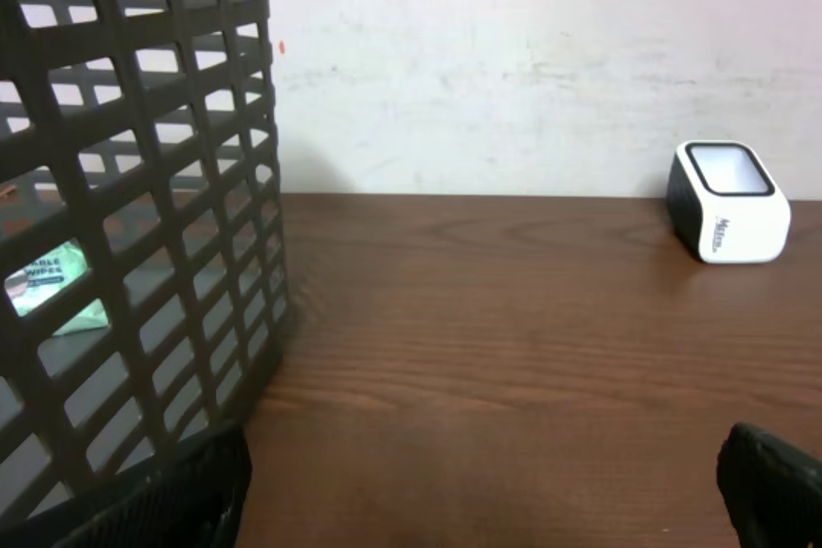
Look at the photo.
the white barcode scanner distance along gripper axis - 36.7 centimeters.
the teal packet distance (gripper tips) - 38.2 centimeters.
lateral correction for the white barcode scanner - Right.
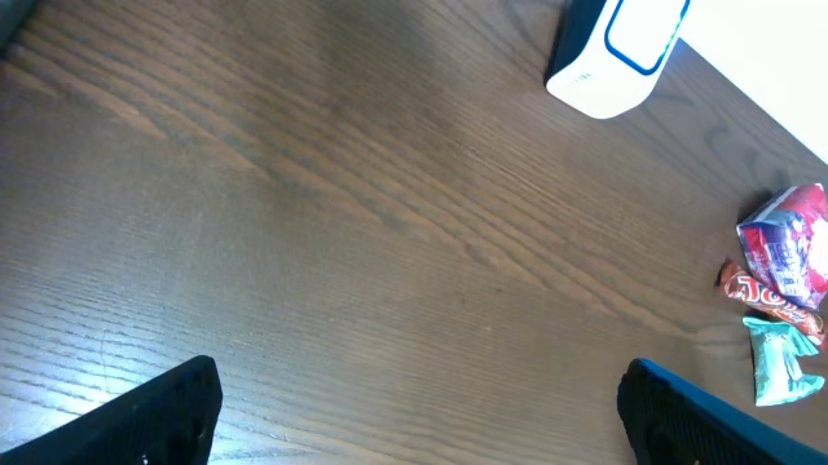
the white barcode scanner distance along gripper axis - 32.3 centimeters.
lateral correction for the white barcode scanner - Right.
